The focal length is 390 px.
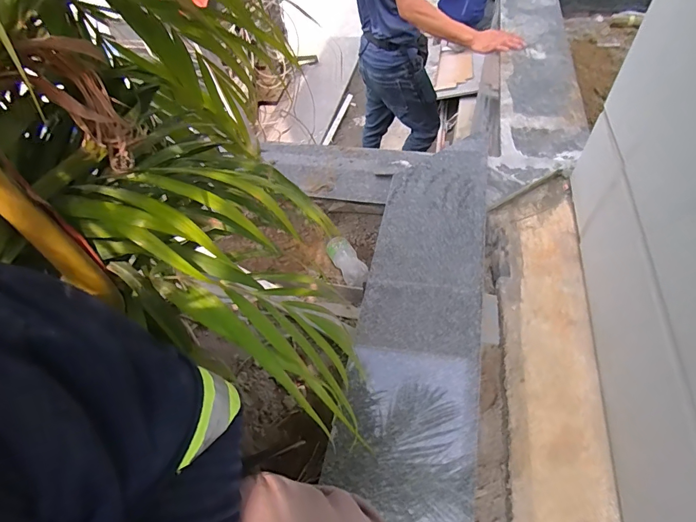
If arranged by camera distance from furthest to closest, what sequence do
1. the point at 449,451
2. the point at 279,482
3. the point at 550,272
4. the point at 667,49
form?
1. the point at 550,272
2. the point at 667,49
3. the point at 449,451
4. the point at 279,482

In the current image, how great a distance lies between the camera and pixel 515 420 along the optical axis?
0.657 m

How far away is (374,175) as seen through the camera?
100.3 centimetres

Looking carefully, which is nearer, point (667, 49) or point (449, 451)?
point (449, 451)

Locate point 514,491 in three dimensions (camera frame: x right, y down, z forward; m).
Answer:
(0.252, 0.349, 0.595)

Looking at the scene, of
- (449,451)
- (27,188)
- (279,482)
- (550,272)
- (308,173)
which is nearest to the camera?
(27,188)

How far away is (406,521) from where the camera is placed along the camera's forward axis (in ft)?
1.720

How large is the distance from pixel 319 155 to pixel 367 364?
0.651 meters

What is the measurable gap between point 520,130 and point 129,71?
102.6 centimetres

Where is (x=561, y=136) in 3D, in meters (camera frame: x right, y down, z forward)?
(0.587, -0.343, 1.082)

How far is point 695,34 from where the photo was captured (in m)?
0.627

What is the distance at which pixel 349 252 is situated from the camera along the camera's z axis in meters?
0.925

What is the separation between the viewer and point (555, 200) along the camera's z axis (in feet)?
3.239

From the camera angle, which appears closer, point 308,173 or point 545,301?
point 545,301

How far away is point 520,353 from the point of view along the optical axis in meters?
0.719

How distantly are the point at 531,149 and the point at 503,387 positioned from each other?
0.668m

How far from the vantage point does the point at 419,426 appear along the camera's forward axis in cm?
59.8

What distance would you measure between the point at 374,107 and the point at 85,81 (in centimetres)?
194.3

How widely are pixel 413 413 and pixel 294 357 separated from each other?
13.53 inches

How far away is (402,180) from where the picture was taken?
36.83 inches

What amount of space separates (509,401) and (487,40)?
1.347 meters

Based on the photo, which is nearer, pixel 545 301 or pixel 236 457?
pixel 236 457

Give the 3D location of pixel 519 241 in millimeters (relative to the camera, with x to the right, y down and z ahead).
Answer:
(385, -43, 882)
